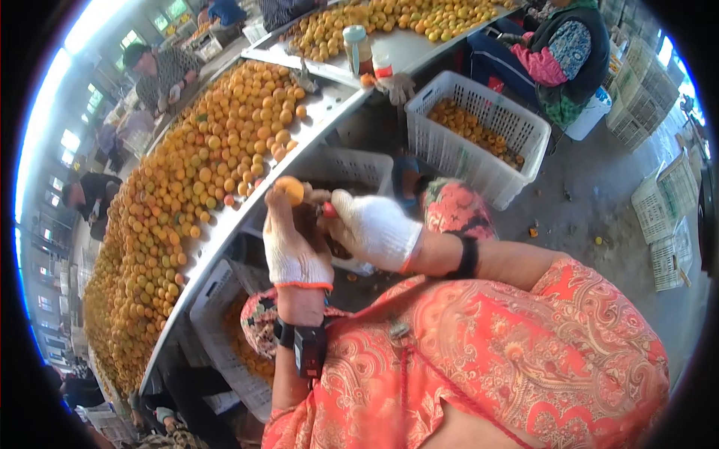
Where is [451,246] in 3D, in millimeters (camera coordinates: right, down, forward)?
(99, 30, 255)

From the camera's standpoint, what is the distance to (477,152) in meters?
0.693

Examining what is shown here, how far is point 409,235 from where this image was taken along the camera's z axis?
0.857ft

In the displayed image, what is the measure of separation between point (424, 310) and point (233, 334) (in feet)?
2.881

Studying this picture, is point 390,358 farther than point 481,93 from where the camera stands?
No

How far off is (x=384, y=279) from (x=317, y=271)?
2.080 feet

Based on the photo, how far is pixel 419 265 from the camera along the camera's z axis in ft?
0.835

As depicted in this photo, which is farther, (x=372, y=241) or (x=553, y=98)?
(x=553, y=98)

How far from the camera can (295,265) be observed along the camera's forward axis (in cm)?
23.9

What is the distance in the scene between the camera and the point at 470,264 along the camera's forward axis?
10.04 inches

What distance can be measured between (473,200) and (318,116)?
513 millimetres

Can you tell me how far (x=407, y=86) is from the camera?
60.0cm

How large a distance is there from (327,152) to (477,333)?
707 millimetres

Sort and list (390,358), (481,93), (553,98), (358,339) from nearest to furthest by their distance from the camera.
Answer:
(390,358) → (358,339) → (553,98) → (481,93)

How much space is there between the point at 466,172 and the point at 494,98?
358mm

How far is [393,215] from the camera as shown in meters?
0.271

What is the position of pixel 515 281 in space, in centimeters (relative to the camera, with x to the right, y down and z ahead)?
(18.5, 7.6, 23.7)

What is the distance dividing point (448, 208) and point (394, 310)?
280mm

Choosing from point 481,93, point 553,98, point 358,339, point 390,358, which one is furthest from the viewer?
point 481,93

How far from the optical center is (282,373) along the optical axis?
24.2 cm

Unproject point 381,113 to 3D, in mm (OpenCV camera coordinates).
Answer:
(79, -607, 1192)

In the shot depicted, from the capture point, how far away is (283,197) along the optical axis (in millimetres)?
243
